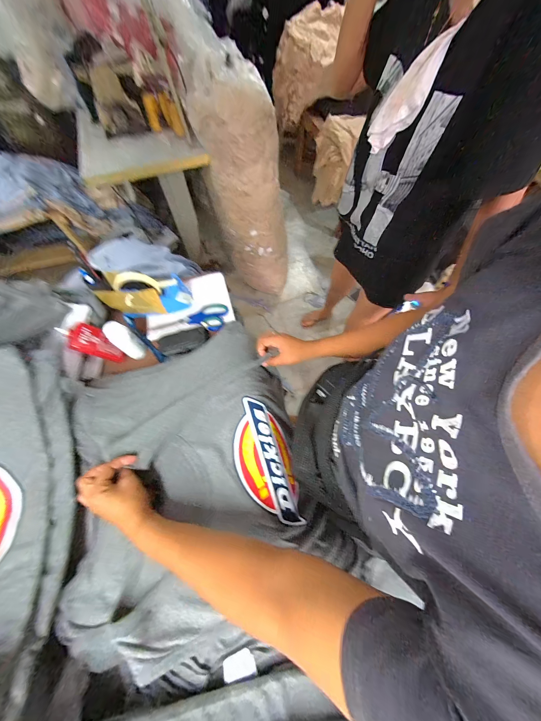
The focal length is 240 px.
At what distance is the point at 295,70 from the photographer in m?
1.383

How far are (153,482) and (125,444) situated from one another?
0.266 feet

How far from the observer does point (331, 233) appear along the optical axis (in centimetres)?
188.8

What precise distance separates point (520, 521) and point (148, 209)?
2.203m

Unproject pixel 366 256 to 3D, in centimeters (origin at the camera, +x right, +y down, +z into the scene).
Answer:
(29.7, -32.3, 74.5)

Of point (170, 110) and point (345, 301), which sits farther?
point (345, 301)

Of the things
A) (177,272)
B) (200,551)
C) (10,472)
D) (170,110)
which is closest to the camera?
(200,551)

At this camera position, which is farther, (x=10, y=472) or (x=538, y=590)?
(x=10, y=472)

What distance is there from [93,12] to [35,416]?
5.363ft

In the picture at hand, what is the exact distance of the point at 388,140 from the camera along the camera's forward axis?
0.486m

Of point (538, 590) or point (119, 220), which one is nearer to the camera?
point (538, 590)

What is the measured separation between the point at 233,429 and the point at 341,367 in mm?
232

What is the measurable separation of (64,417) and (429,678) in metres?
0.531

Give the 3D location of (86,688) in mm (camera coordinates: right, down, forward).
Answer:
(-246, 438, 320)

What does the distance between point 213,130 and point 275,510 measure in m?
1.259

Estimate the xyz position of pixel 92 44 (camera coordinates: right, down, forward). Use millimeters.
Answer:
(-651, -1153, 874)

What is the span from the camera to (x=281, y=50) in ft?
4.451

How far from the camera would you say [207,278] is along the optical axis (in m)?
0.614

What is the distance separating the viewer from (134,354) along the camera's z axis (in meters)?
0.528

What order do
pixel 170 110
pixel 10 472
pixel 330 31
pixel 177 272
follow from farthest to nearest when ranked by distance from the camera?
pixel 330 31
pixel 170 110
pixel 177 272
pixel 10 472

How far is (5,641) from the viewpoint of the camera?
28.1cm

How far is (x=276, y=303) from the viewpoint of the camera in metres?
1.592

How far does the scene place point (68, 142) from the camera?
1.369m
